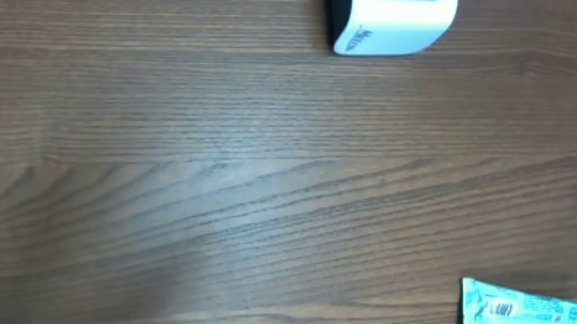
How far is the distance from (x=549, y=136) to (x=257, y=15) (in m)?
0.303

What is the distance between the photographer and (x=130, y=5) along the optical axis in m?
0.380

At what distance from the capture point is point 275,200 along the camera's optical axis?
1.291 ft

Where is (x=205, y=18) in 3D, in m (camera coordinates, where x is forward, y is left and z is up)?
(0.395, 0.069, 0.117)

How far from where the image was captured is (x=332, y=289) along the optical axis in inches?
15.66

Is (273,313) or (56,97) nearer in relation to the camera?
(56,97)

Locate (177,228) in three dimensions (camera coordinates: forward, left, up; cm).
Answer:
(36.8, 8.8, -5.3)

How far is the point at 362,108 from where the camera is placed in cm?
42.5

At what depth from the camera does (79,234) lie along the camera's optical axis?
0.347m

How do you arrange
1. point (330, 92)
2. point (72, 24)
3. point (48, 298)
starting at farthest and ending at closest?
point (330, 92) → point (72, 24) → point (48, 298)

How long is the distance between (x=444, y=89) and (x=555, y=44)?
135 mm

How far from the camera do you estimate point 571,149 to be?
1.585ft

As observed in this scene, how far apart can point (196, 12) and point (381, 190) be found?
0.217 meters

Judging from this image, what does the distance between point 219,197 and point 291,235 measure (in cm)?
6.8

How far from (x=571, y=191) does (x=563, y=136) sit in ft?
0.180

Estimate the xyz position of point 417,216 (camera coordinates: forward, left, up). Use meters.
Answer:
(0.428, -0.113, -0.049)

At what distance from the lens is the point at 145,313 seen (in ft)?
1.160

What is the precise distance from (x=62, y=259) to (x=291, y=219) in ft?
0.599

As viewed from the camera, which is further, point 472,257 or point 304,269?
point 472,257

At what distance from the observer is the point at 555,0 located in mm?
496

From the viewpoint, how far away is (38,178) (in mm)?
344

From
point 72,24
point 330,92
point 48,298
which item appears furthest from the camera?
point 330,92
